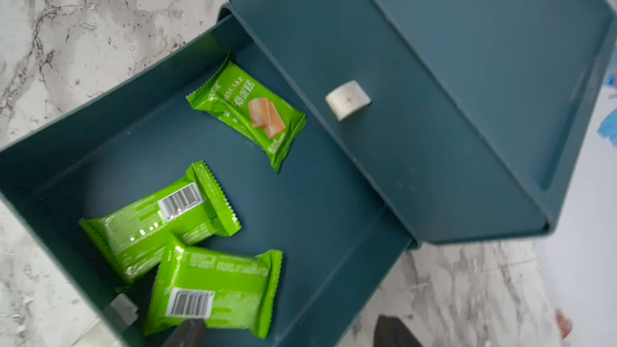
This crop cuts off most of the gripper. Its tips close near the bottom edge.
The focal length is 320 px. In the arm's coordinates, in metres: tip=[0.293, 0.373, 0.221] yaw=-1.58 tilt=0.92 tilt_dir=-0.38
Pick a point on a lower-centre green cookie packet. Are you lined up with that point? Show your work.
Lower-centre green cookie packet: pixel (213, 287)
Spot straight below the gripper: (204, 316)
Gap right in the image ≈ 0.004 m
Gap up in the image ≈ 0.015 m
Image right, in the arm's axes = (cos(yaw), sin(yaw)) = (cos(-1.58), sin(-1.58)) = (-0.009, -1.000)
Image up, in the arm's axes = (-sin(yaw), cos(yaw)) = (1.000, -0.009)
Move = gap right * image right + gap up * image up = 0.004 * (-0.009, -1.000) + 0.015 * (1.000, -0.009) = (0.015, -0.004) m
Target = tip + move = (0.293, 0.373) + (0.015, -0.004) = (0.308, 0.369) m
Distance to move = sqrt(0.015^2 + (-0.004)^2) = 0.016 m
Lined up (within 0.02 m)? 0.016 < 0.02, so yes
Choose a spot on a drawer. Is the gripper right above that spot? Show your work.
Drawer: pixel (129, 152)
Spot straight below the gripper: (204, 316)
Gap right in the image ≈ -0.056 m
Gap up in the image ≈ 0.095 m
Image right, in the arm's axes = (cos(yaw), sin(yaw)) = (cos(-1.58), sin(-1.58)) = (-0.009, -1.000)
Image up, in the arm's axes = (-sin(yaw), cos(yaw)) = (1.000, -0.009)
Move = gap right * image right + gap up * image up = -0.056 * (-0.009, -1.000) + 0.095 * (1.000, -0.009) = (0.096, 0.055) m
Target = tip + move = (0.293, 0.373) + (0.096, 0.055) = (0.389, 0.428) m
Distance to move = sqrt(0.096^2 + 0.055^2) = 0.111 m
Lined up (within 0.02 m)? 0.111 >= 0.02, so no
